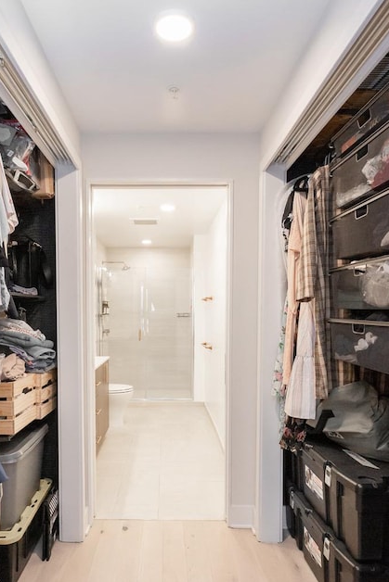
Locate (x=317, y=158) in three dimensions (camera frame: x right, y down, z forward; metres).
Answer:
(0.72, -0.77, 2.51)

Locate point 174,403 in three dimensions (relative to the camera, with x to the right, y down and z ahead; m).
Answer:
(-0.30, 1.61, 5.57)

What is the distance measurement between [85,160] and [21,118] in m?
0.74

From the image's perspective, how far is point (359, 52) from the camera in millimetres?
1367

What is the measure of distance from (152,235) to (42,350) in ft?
11.4

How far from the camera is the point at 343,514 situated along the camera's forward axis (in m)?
1.65

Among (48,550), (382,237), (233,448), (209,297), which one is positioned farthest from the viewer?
(209,297)

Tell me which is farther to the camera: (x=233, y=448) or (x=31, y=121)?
(x=233, y=448)

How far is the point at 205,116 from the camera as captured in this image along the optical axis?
2.26 metres

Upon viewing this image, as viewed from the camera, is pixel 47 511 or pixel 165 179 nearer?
pixel 47 511

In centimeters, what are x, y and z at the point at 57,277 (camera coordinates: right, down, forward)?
(-78, -7, 225)

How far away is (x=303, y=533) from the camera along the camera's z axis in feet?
6.74

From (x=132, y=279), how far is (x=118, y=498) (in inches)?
149

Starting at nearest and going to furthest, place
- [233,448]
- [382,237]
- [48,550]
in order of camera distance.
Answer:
[382,237]
[48,550]
[233,448]

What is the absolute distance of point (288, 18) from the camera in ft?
5.16

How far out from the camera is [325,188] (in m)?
2.02

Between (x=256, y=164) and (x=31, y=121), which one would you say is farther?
(x=256, y=164)

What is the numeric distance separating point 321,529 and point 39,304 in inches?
74.5

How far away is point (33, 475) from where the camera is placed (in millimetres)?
2003

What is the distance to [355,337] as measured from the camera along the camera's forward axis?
5.56 feet

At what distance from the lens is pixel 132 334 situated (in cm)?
596

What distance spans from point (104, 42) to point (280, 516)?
8.19 ft

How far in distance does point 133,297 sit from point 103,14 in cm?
469
